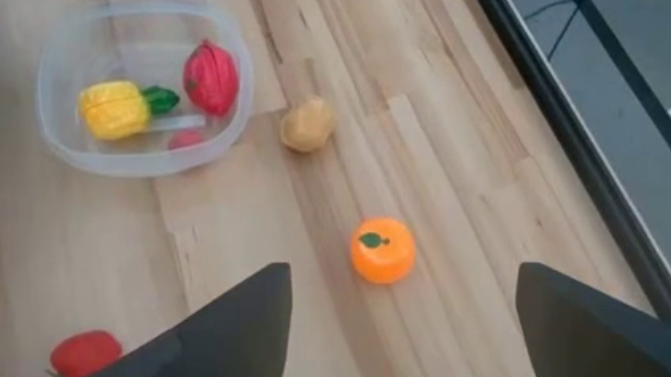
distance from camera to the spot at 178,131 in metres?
around 0.483 m

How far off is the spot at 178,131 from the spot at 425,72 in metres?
around 0.254 m

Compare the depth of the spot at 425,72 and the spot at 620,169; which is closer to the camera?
the spot at 425,72

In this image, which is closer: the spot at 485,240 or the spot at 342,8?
the spot at 485,240

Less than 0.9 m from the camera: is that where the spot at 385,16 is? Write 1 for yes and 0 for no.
1

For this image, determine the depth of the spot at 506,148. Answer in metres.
around 0.511 m

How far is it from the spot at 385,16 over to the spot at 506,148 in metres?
around 0.196 m

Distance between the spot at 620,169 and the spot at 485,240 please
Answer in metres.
around 1.269 m

